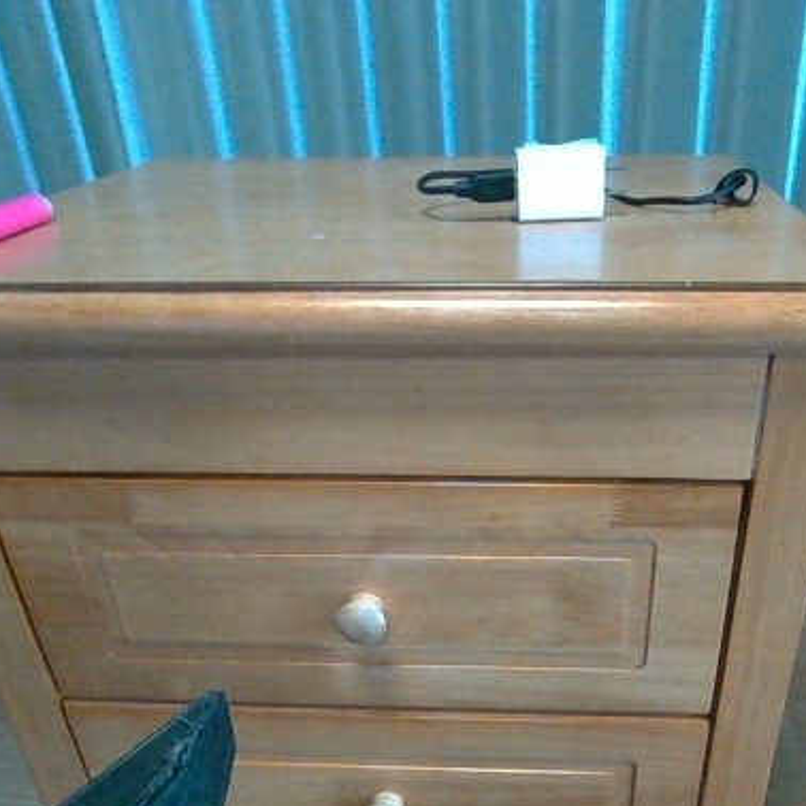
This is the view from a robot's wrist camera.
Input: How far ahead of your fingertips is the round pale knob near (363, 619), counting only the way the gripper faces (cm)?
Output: 26.7
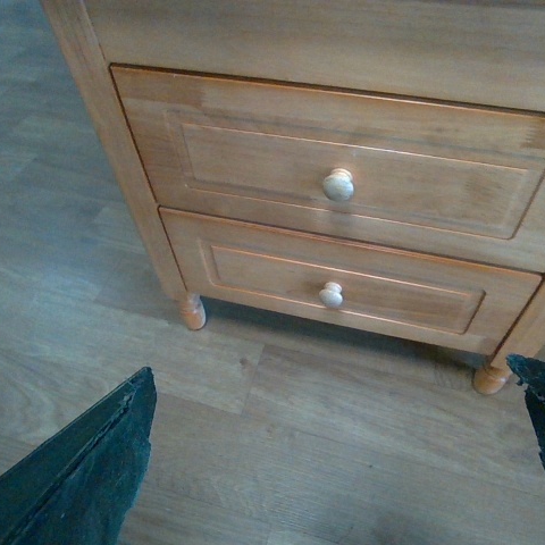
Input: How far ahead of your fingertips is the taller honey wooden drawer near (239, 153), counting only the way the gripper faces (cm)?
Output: 30.3
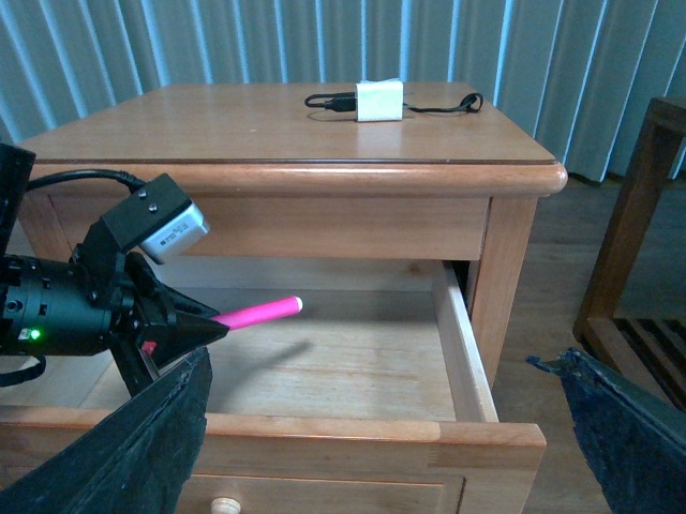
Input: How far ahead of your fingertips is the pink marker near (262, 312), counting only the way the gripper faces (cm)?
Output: 20.6
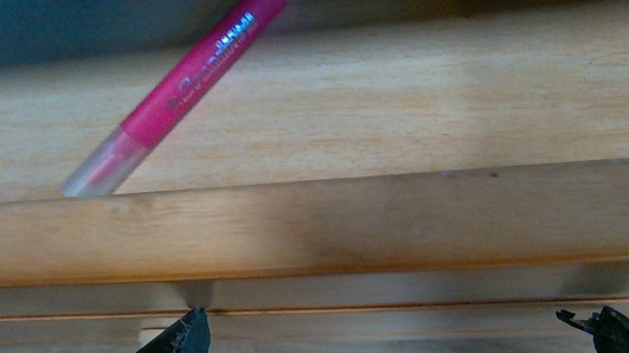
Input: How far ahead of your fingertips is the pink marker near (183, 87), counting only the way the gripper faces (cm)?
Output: 11.9
